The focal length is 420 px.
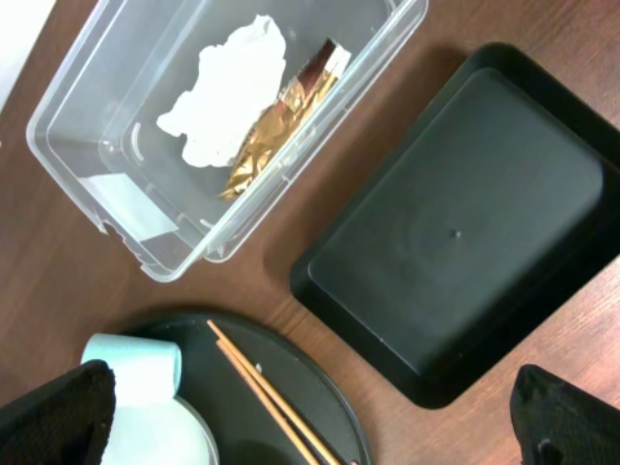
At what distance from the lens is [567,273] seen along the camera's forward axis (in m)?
0.363

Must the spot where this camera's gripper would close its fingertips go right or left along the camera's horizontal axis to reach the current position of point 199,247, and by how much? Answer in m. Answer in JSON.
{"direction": "left", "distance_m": 0.087}

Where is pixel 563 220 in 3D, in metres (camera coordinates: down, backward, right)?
(-0.011, -0.361, 0.220)

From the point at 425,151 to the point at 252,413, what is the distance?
1.092 ft

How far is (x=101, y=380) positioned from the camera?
9.0cm

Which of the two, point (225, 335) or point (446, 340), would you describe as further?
point (225, 335)

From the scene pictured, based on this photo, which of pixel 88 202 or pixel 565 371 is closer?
pixel 88 202

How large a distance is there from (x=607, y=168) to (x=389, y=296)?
21.6cm

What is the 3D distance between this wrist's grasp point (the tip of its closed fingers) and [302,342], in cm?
35.4

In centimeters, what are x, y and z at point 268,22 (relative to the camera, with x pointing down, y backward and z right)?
(-17.2, -34.1, -3.4)

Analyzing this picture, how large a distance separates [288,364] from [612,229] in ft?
1.069

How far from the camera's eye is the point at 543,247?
368 mm

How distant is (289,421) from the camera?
1.487 feet

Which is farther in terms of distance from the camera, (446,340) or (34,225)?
(34,225)

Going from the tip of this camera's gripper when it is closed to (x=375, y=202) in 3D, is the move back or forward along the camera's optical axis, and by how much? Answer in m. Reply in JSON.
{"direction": "forward", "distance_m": 0.302}

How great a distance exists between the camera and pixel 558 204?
360mm

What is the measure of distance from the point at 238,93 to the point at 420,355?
299mm

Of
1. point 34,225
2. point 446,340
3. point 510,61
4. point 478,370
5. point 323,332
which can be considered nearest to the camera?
point 510,61

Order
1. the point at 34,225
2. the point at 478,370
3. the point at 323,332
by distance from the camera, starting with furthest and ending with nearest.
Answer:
the point at 34,225 → the point at 323,332 → the point at 478,370

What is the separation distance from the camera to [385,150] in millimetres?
389

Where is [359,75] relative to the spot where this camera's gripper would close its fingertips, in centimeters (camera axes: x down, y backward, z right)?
(-16.6, -25.5, 4.2)

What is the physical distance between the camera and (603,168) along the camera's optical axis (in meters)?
0.348

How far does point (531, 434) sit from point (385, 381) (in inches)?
14.01

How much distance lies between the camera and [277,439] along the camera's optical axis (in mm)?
462

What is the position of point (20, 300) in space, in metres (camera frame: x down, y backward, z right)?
(0.085, -0.524, -0.365)

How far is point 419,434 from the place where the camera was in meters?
0.425

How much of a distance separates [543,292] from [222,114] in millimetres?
326
